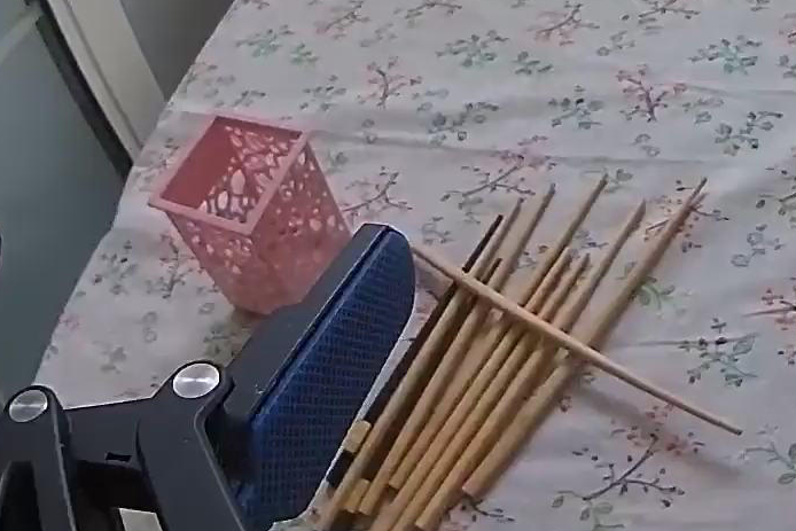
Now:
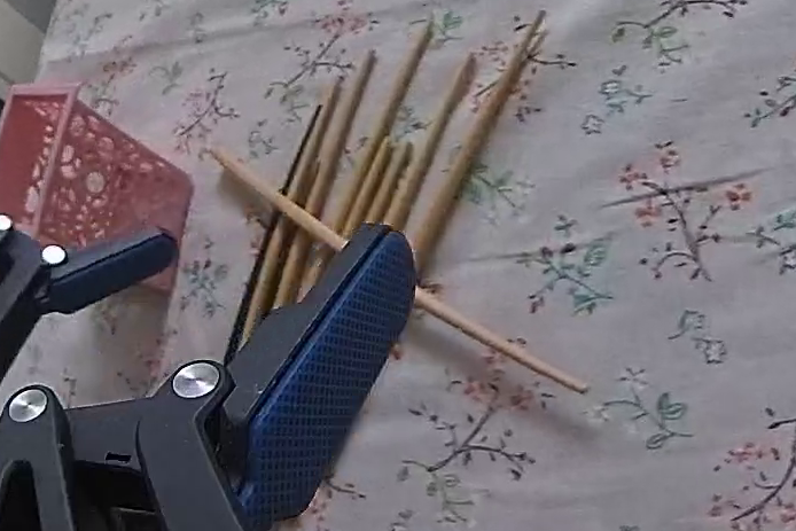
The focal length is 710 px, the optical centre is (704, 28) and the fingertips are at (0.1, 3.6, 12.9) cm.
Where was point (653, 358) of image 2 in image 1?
[785, 419]
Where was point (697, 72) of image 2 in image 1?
out of view
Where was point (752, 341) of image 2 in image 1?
out of view
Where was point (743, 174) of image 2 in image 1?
out of view
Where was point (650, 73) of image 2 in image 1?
[784, 232]
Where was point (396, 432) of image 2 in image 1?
[555, 468]
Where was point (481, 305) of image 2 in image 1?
[648, 374]
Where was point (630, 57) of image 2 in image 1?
[769, 220]
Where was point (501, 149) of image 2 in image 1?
[667, 269]
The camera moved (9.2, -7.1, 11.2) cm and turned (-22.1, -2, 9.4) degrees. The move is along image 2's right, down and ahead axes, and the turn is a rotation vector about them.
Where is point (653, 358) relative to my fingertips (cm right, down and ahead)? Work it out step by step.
In image 1: (785, 419)
Lens distortion: too large to triangulate
Estimated depth ≈ 24.6 cm
Right of the camera ≈ -1.9 cm
Down from the camera ≈ 12.4 cm
Offset = (right, down, depth) − fingertips = (-1.9, 12.4, 24.6) − (0.1, 3.6, 12.9) = (-2.0, 8.8, 11.7) cm
Would the fingertips close on that exact spot? no
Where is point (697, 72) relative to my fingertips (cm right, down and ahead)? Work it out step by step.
In image 1: out of view, so can't triangulate
Estimated depth ≈ 30.6 cm
Right of the camera = (x − centre x) × depth ÷ focal length = (697 − 704) × 30.6 ÷ 710 = -0.3 cm
Down from the camera = (y − centre y) × depth ÷ focal length = (72 − 28) × 30.6 ÷ 710 = 1.9 cm
Offset = (right, down, depth) − fingertips = (-0.3, 1.9, 30.6) − (0.1, 3.6, 12.9) = (-0.4, -1.7, 17.7) cm
Would the fingertips close on that exact spot? no
